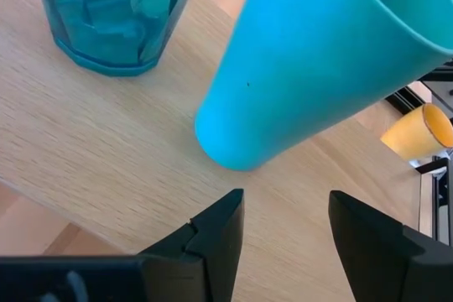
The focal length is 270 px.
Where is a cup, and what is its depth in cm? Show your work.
Pixel: (420, 135)
Endpoints: (408, 114), (428, 156)
Apparent size = √((428 - 408)² + (156 - 114)²) = 47 px
Actual size ≈ 7.9 cm
Depth = focal length × actual size / apparent size = 270 × 7.9 / 47 = 45.4 cm
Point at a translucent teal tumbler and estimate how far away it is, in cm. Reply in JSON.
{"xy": [111, 33], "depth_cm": 13.8}
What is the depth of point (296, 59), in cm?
9.6
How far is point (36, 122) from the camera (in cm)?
13.5
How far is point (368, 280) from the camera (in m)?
0.075
